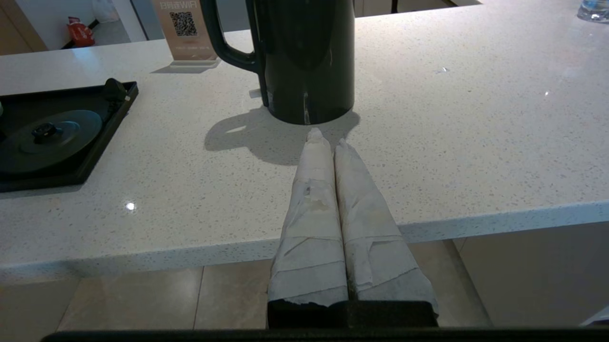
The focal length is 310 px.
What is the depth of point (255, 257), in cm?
32.2
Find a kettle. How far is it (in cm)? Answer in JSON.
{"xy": [309, 52], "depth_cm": 37.3}
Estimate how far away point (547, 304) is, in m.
0.742
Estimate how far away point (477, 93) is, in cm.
47.1
